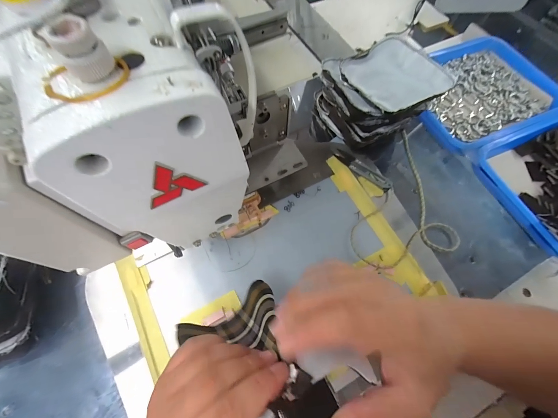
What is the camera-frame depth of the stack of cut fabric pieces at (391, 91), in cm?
40.5
